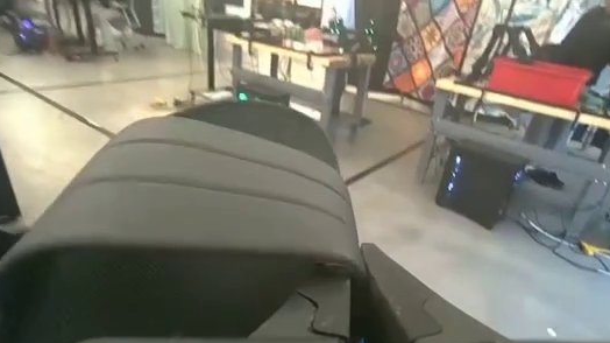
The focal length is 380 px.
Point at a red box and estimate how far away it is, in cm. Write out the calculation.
Position in the image: (543, 82)
Edges: (536, 101), (543, 62)
Size in pixels = √((543 − 536)² + (101 − 62)²) = 40 px
Actual size ≈ 25.6 cm
Depth = focal length × actual size / size in pixels = 380 × 25.6 / 40 = 243.2 cm
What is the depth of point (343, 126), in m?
3.656
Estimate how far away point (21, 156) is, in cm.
271.9
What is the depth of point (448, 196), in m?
2.816
